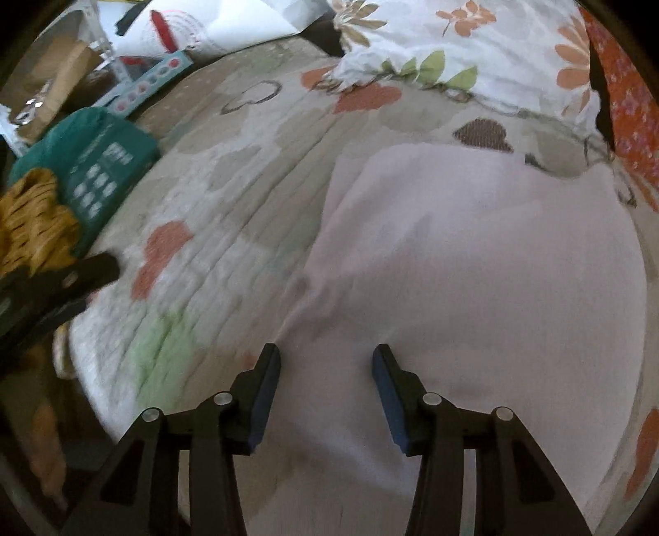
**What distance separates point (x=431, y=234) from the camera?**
123 millimetres.

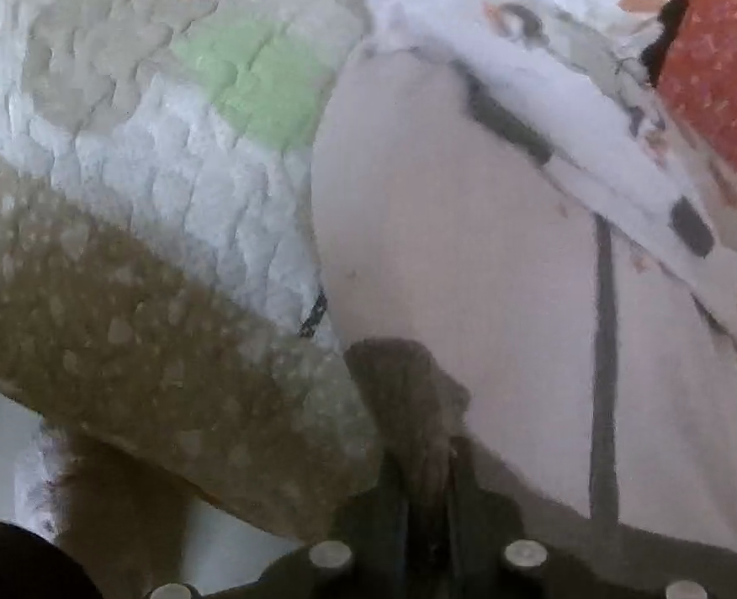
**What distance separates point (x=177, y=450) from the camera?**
230 millimetres.

